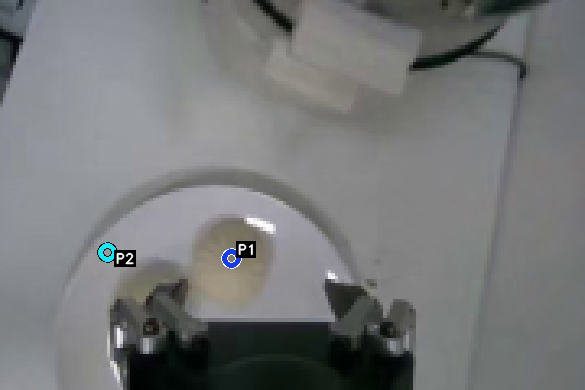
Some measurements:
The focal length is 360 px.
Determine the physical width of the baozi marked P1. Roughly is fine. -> I'd estimate 86mm.
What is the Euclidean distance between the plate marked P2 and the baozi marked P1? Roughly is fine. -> My estimate is 128mm.
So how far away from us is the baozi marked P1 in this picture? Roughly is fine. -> It's 392mm away.
